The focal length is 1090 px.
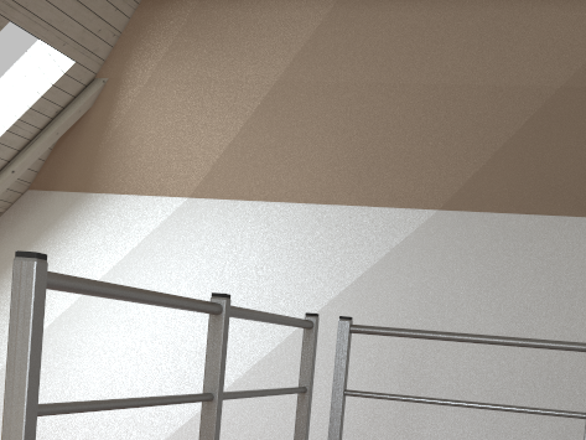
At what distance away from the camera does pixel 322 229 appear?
4.33 meters

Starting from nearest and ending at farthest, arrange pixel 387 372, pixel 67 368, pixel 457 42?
pixel 457 42, pixel 387 372, pixel 67 368

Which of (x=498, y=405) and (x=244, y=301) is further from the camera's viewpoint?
(x=244, y=301)

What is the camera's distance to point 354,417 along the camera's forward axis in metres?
4.21

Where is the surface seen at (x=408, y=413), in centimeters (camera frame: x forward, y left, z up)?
(416, -45, -74)

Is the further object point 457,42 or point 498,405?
point 457,42

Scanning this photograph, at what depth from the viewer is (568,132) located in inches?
156

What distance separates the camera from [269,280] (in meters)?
4.36

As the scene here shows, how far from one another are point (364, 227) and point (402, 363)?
0.55 m

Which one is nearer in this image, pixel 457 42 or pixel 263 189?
pixel 457 42

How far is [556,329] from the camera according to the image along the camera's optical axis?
4.07 meters

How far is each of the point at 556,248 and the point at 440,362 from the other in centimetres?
60

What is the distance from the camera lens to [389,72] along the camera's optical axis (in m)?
4.02

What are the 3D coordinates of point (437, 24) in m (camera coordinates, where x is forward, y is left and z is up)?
(3.90, -0.49, 0.65)

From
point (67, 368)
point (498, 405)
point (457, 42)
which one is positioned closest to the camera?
point (498, 405)

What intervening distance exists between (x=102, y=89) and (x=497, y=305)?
1725 mm

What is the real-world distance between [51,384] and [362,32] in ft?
6.27

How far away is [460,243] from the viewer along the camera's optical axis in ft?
13.8

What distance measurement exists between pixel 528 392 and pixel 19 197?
2253mm

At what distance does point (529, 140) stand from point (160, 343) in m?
1.64

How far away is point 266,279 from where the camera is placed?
437cm

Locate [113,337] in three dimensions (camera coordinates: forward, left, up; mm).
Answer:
(4495, 746, -483)

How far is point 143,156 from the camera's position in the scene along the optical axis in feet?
14.6
